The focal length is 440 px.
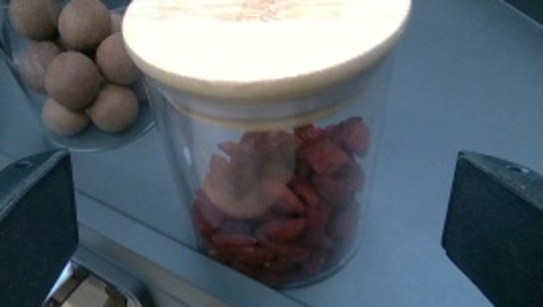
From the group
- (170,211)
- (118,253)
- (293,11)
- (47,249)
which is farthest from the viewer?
(170,211)

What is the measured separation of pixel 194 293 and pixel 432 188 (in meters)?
0.096

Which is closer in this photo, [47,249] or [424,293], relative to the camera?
[47,249]

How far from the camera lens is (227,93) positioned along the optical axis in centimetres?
8.5

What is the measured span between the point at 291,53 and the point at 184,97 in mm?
24

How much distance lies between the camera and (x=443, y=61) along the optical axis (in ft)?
0.732

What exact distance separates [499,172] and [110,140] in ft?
0.511

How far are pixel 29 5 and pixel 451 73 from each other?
7.24 inches

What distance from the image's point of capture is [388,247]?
0.509 feet

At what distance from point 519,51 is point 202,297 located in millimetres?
194

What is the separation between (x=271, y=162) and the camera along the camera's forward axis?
0.104 metres

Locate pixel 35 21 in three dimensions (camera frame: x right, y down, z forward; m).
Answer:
(-0.083, -0.046, 0.144)

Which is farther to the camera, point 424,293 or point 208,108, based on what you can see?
point 424,293

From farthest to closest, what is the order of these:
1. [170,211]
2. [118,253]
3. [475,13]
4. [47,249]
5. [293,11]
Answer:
[475,13]
[170,211]
[118,253]
[293,11]
[47,249]

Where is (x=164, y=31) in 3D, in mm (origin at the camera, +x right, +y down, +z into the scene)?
(-24, -28, 97)

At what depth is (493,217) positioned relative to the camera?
8.3cm

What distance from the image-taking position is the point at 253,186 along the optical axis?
11.2 centimetres

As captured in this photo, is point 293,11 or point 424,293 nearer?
point 293,11

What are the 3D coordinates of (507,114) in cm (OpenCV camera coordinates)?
(9.9, -1.7, 19.7)

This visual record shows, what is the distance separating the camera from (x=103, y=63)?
0.168 meters

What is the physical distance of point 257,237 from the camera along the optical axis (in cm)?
12.7

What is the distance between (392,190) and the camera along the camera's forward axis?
0.562ft

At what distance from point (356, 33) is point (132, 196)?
118 mm
